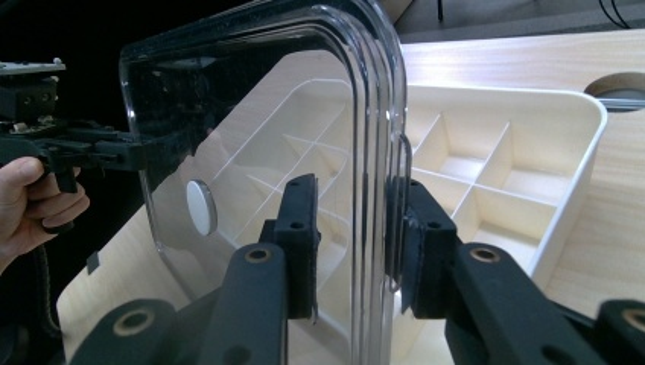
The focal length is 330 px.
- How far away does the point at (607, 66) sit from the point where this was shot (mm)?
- Looks like 295 mm.
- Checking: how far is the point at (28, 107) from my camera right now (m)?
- I'd say 0.292 m.
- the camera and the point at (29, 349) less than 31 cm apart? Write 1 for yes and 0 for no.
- 0
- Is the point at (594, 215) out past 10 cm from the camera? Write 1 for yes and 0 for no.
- 1
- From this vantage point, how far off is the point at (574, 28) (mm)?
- 1176 mm or so.
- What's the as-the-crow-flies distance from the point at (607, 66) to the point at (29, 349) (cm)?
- Approximately 73.2 cm.
